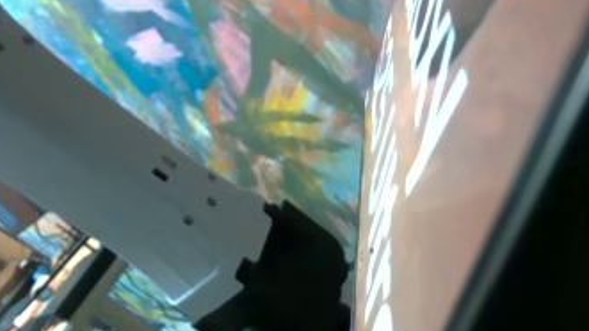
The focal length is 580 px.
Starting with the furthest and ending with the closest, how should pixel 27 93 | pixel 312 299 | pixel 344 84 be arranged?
pixel 344 84 → pixel 312 299 → pixel 27 93

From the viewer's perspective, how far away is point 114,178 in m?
0.30

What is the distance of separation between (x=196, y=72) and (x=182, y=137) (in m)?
0.30

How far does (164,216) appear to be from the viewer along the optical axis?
1.005 ft

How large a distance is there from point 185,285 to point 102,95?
10.9cm

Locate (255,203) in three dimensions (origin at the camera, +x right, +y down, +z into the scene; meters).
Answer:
(-0.022, 0.022, 0.342)

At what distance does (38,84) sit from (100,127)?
0.109ft

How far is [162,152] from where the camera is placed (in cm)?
32.2

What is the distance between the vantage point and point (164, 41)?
4.154 feet

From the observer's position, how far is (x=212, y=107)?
1368 mm

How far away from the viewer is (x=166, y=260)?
0.31m

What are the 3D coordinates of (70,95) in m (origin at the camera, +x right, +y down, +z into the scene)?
(-0.109, -0.034, 0.303)

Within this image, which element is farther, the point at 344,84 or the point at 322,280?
the point at 344,84

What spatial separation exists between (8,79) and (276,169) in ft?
3.79

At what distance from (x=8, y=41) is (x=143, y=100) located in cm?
122.9

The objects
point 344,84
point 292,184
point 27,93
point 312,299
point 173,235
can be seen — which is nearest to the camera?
point 27,93

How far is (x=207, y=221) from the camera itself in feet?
1.04

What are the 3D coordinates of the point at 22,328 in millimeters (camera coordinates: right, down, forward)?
(-679, 413, 1540)

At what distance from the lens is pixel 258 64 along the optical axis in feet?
3.81

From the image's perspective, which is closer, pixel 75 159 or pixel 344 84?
pixel 75 159

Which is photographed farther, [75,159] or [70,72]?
[70,72]

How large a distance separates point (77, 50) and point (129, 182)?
1.28 meters

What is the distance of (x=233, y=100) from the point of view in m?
1.30
